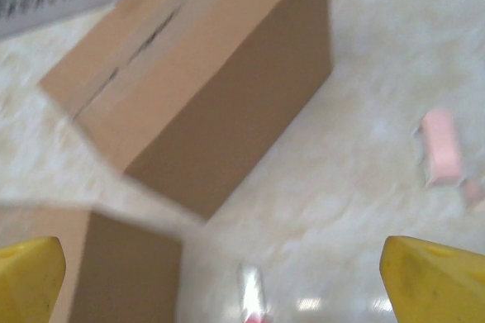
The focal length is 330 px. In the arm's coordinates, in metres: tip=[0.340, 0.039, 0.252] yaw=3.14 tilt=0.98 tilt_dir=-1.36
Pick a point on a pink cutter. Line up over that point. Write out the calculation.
Pink cutter: pixel (444, 163)
Where the gripper would land: (300, 286)
Offset right in the image ≈ 0.138 m
Offset up in the image ≈ 0.092 m
Image right, in the arm's axes = (cos(yaw), sin(yaw)) = (cos(3.14), sin(3.14)) = (-1.000, 0.002)
Image up, in the arm's axes = (-sin(yaw), cos(yaw)) = (-0.002, -1.000)
Move = offset right * image right + offset up * image up = 0.138 * (-1.000, 0.002) + 0.092 * (-0.002, -1.000) = (-0.138, -0.092) m
Goal = tip + move = (0.340, 0.039) + (-0.138, -0.092) = (0.202, -0.053) m
Length of the move = sqrt((-0.138)^2 + (-0.092)^2) = 0.166 m
Lined up before moving (within 0.02 m)? 0.166 >= 0.02, so no
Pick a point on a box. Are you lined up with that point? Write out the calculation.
Box: pixel (186, 83)
Where the gripper would land: (300, 286)
Offset right in the image ≈ -0.047 m
Offset up in the image ≈ 0.122 m
Image right, in the arm's axes = (cos(yaw), sin(yaw)) = (cos(3.14), sin(3.14)) = (-1.000, 0.002)
Image up, in the arm's axes = (-sin(yaw), cos(yaw)) = (-0.002, -1.000)
Move = offset right * image right + offset up * image up = -0.047 * (-1.000, 0.002) + 0.122 * (-0.002, -1.000) = (0.047, -0.122) m
Goal = tip + move = (0.340, 0.039) + (0.047, -0.122) = (0.387, -0.083) m
Length of the move = sqrt(0.047^2 + (-0.122)^2) = 0.131 m
Lined up (within 0.02 m)? 0.131 >= 0.02, so no
